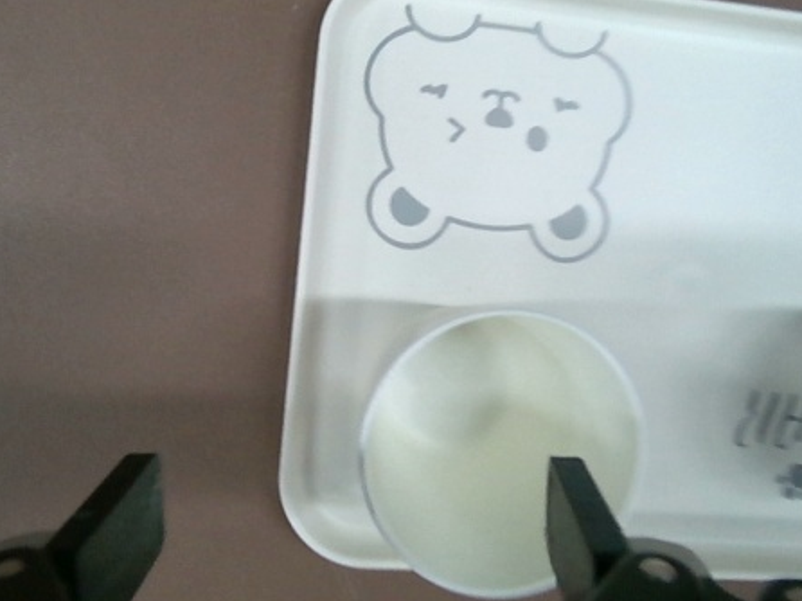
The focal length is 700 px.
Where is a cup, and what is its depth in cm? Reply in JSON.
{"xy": [493, 393], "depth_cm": 26.4}
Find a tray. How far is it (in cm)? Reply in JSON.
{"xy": [712, 182], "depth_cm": 27.5}
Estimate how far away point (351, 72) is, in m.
0.256
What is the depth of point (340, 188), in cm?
25.7
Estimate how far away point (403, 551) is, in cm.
18.0
